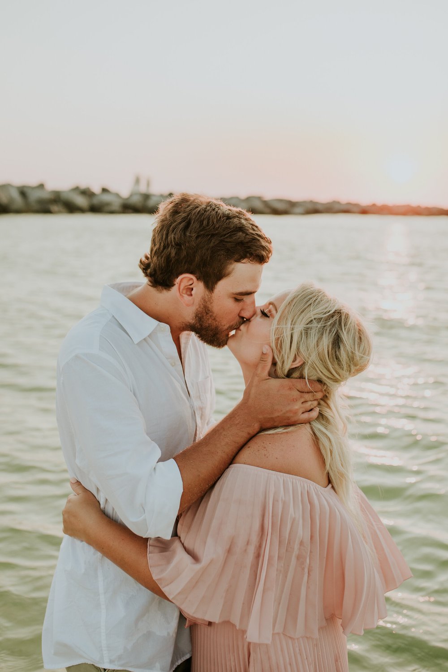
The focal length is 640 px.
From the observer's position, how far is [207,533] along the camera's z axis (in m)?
2.15

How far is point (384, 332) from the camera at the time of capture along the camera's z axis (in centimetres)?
1141

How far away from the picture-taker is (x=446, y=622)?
3758 mm

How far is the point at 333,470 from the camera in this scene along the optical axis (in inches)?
92.6

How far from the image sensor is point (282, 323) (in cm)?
247

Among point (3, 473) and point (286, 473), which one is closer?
point (286, 473)

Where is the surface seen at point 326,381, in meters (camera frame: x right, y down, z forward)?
(0.39, 0.17, 2.42)

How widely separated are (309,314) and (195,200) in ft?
2.25

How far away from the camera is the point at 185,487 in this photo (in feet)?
6.72

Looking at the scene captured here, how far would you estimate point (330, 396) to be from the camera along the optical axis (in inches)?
98.7

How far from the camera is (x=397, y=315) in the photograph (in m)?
12.9

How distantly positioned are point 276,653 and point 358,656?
68.3 inches

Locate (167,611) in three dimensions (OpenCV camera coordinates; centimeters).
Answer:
(-21, 101, 233)

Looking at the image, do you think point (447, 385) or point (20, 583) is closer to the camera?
point (20, 583)

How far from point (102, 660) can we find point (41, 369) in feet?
20.9

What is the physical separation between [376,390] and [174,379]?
5.77 metres

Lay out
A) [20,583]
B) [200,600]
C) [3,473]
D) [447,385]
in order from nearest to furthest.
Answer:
[200,600]
[20,583]
[3,473]
[447,385]

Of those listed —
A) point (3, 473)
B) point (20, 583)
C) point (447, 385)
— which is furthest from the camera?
point (447, 385)

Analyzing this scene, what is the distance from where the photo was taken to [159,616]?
230cm

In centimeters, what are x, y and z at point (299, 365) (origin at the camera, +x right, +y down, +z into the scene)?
(29, 11, 243)

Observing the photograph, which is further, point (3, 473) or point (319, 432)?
point (3, 473)

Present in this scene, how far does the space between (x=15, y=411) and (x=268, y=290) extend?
931cm

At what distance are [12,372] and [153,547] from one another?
643cm
